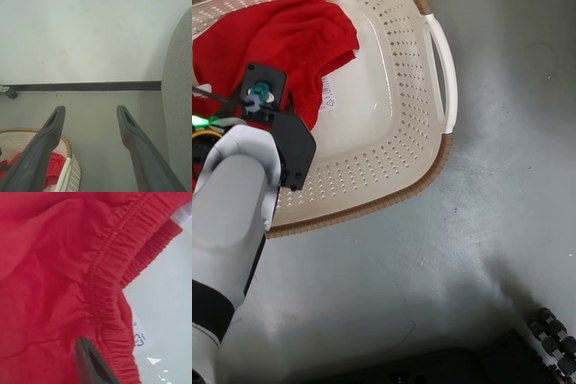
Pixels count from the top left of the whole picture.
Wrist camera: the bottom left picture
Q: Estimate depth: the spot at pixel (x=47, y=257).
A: Depth: 0.147 meters.
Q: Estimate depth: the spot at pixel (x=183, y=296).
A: Depth: 0.225 meters.
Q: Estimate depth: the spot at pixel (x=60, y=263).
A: Depth: 0.148 meters.
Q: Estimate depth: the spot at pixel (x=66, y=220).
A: Depth: 0.149 meters.
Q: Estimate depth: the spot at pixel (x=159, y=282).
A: Depth: 0.222 meters.
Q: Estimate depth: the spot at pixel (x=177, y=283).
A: Depth: 0.225 meters.
